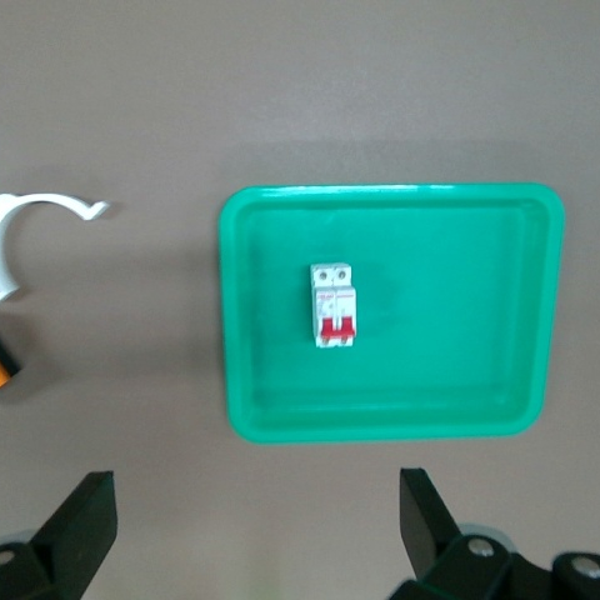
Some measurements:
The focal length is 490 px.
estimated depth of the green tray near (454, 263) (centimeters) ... 49.3
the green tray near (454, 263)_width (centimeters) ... 32.8
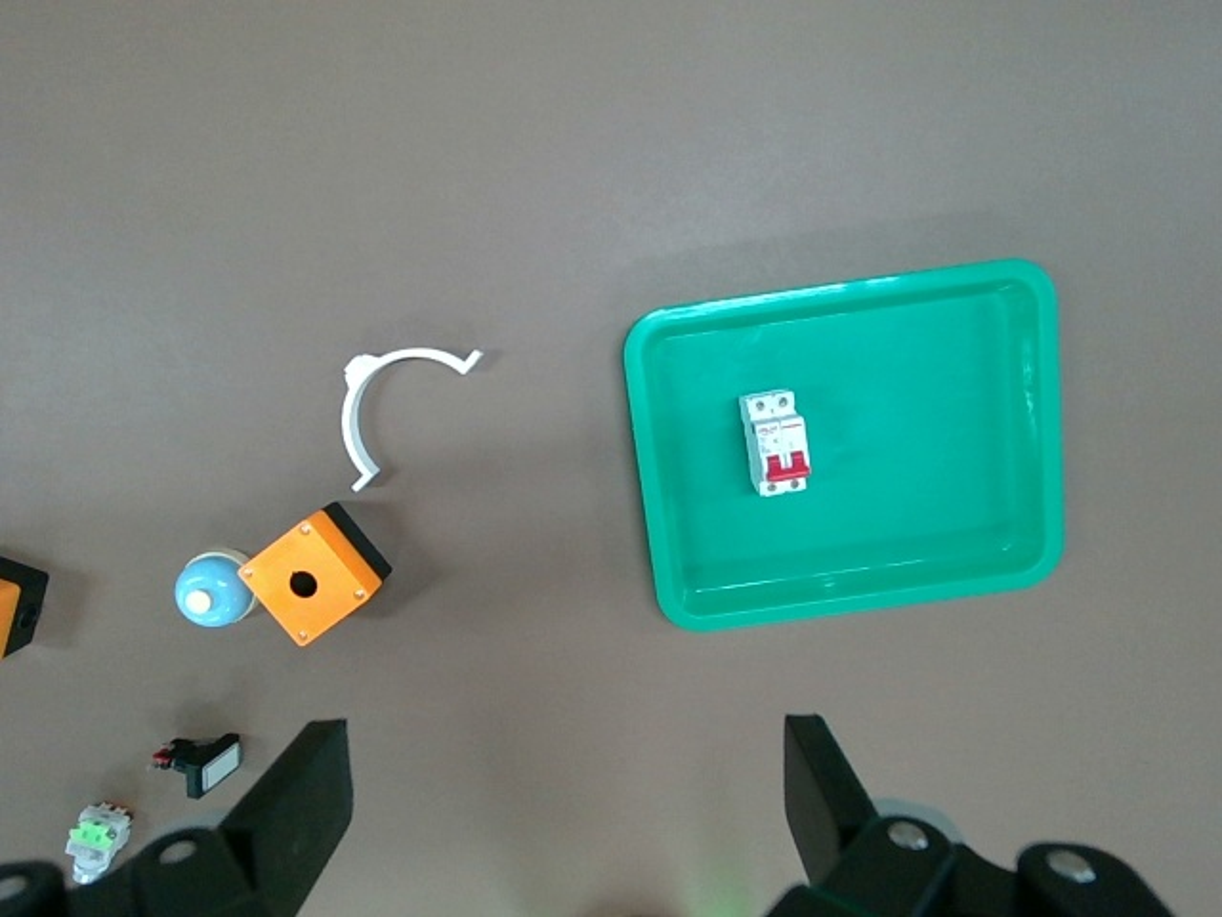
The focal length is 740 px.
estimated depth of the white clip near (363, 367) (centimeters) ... 58.3
